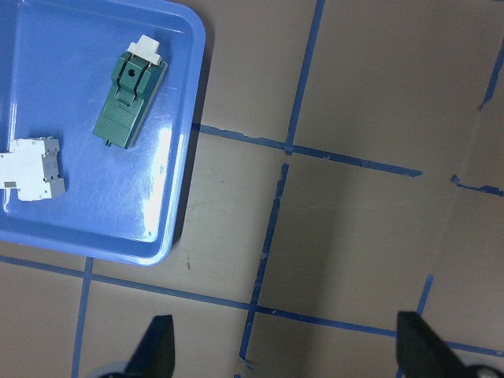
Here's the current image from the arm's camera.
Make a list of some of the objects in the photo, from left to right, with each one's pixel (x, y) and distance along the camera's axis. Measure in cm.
1. white circuit breaker: [30, 167], 45.6 cm
2. blue plastic tray: [59, 57], 46.6 cm

